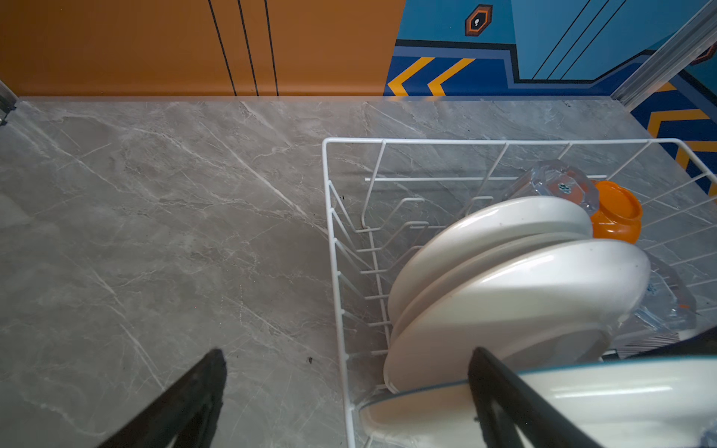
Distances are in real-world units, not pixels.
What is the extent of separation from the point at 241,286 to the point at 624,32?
0.787 meters

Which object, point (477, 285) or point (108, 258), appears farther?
point (108, 258)

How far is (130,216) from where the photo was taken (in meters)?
0.305

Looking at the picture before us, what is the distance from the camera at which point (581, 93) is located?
0.585 meters

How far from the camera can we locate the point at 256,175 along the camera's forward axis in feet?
1.159

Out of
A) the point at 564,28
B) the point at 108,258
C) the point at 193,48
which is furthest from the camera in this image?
the point at 564,28

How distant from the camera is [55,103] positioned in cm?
36.9

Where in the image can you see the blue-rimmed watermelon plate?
(621, 391)

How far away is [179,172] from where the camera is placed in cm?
34.1

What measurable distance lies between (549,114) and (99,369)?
765 mm

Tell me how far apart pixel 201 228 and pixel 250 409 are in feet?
0.634

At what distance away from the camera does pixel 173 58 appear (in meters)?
0.387

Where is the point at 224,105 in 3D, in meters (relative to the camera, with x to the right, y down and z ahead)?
(-0.203, -0.173, 0.408)

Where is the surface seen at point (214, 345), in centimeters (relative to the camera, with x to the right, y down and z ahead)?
(-13.5, 11.8, 25.2)

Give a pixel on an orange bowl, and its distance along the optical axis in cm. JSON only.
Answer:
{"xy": [616, 213], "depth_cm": 28.5}

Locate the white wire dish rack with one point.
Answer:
(333, 232)

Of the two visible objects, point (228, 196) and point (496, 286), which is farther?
point (228, 196)

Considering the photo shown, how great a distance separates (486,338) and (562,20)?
0.568 meters

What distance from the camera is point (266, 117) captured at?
1.337 feet

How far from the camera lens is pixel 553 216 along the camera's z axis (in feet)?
0.554
